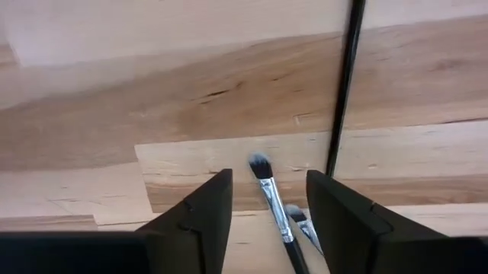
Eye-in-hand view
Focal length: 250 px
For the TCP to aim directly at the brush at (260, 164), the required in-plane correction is 3 mm to the left and 0 mm up.
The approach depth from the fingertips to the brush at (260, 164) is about 17 mm.
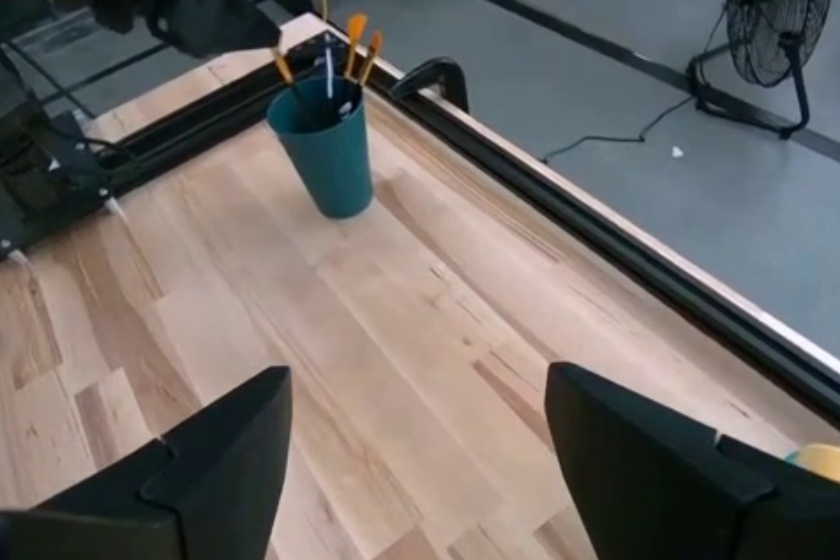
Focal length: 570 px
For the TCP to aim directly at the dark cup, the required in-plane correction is 53 mm to the left and 5 mm up.
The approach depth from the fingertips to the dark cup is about 368 mm.
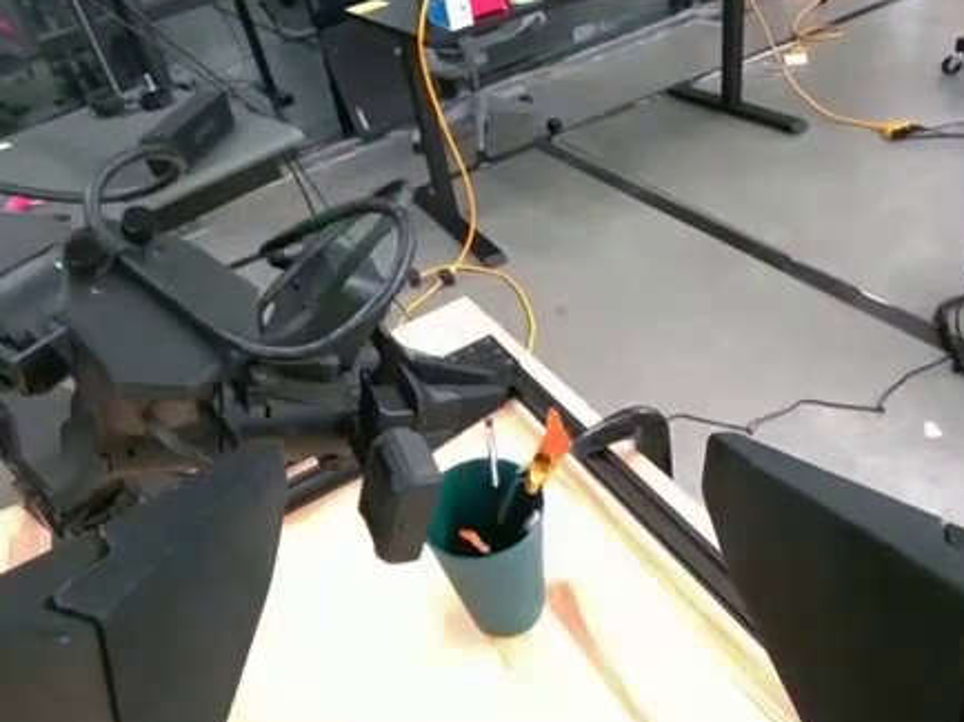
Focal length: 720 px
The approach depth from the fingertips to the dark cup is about 266 mm.
